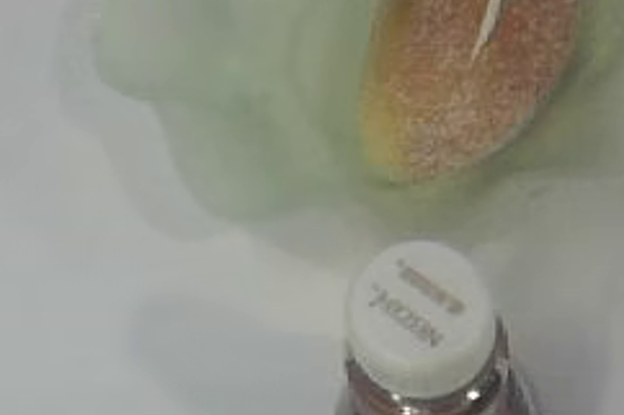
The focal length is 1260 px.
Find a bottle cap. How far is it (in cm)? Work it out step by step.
Pixel: (419, 308)
Endpoints: (366, 267), (476, 376)
Apparent span = √((476 - 366)² + (376 - 267)²) = 155 px
Actual span ≈ 3.3 cm
Distance = focal length × actual span / apparent span = 1260 × 3.3 / 155 = 26.8 cm
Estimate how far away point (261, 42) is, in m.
0.491
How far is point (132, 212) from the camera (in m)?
0.472
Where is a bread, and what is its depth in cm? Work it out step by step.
Pixel: (475, 19)
Endpoints: (376, 23), (569, 58)
Apparent span = √((569 - 376)² + (58 - 23)²) = 196 px
Actual span ≈ 6.7 cm
Distance = focal length × actual span / apparent span = 1260 × 6.7 / 196 = 43.1 cm
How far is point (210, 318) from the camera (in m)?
0.450
